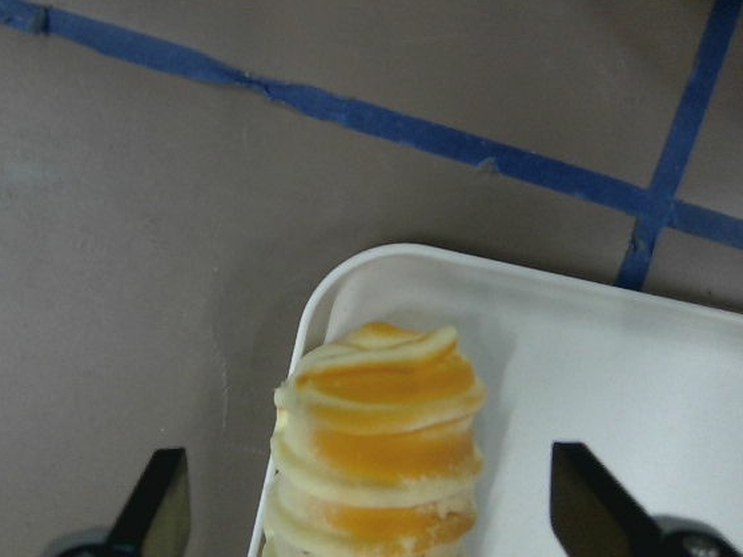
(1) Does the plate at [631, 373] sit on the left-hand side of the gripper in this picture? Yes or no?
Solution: no
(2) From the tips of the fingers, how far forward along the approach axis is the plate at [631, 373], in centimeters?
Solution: 5.8 cm
